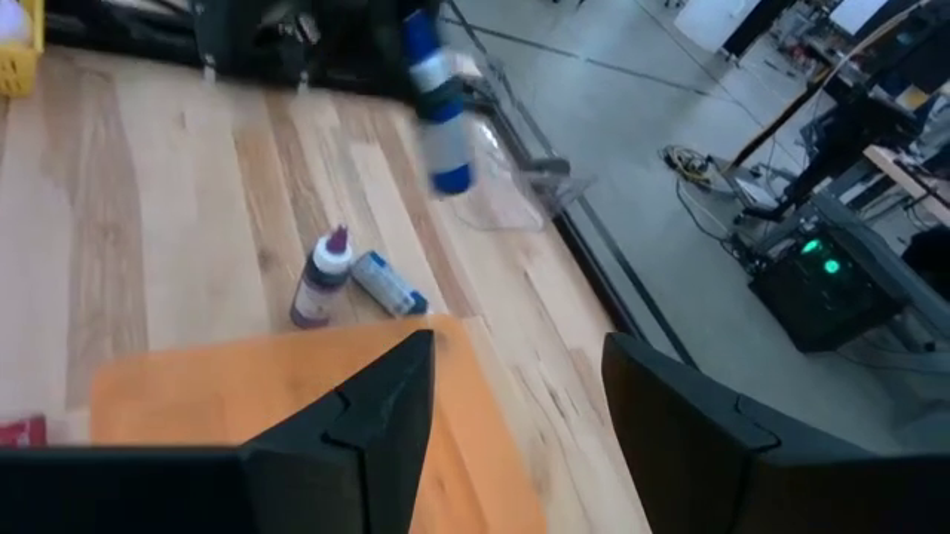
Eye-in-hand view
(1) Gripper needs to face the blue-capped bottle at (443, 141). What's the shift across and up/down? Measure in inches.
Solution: left 1.3, up 0.9
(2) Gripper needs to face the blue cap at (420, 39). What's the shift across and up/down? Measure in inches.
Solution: left 1.8, up 3.4
